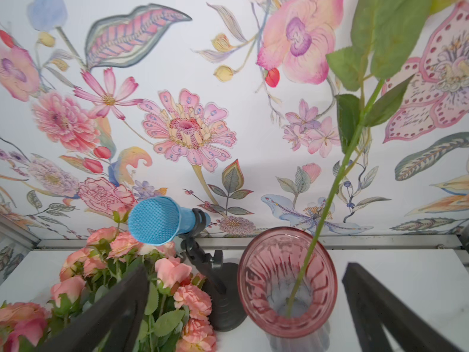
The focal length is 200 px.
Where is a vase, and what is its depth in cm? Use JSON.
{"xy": [272, 259], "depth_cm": 23.3}
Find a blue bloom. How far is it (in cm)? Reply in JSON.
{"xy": [47, 12], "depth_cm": 23.6}
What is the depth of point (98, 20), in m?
0.234
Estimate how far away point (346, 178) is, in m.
0.341
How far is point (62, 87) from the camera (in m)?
0.296
